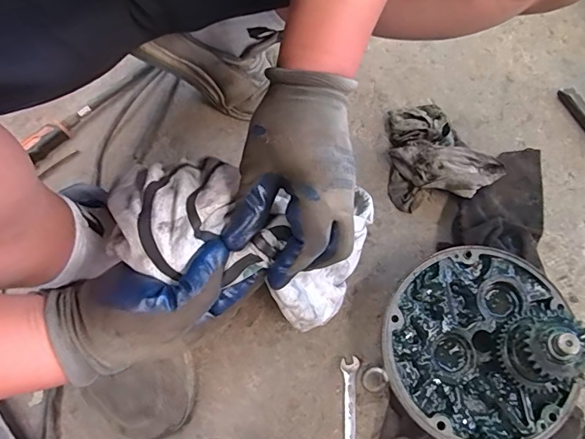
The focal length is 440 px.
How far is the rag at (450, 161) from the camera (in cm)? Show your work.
Opposite edges: (389, 167), (505, 167)
Physical size ≈ 16.2 cm
Apparent size = 505 − 389 = 116 px
Distance = focal length × physical size ÷ apparent size = 440 × 16.2 ÷ 116 = 61.4 cm
